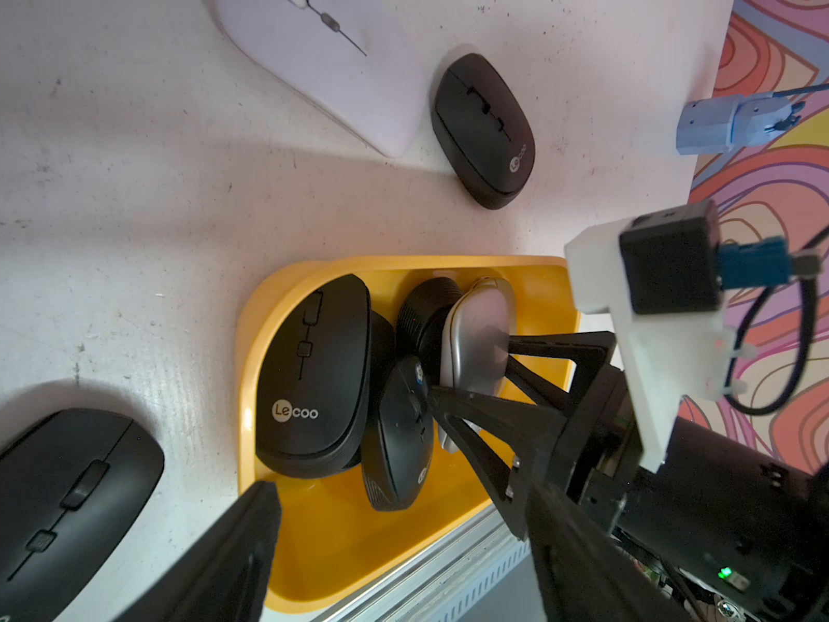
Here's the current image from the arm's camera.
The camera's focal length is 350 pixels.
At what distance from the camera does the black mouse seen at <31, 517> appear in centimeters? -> 12.7 centimetres.
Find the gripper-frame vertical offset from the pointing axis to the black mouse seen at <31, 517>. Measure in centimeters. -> 3.4 centimetres down.
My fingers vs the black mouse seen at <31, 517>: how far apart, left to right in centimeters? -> 13.5 centimetres left.
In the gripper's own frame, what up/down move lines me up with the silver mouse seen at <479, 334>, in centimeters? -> 2.6 centimetres down.
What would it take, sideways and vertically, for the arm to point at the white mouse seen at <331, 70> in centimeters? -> 3.3 centimetres left, 10.8 centimetres up.
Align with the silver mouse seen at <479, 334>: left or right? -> Right.
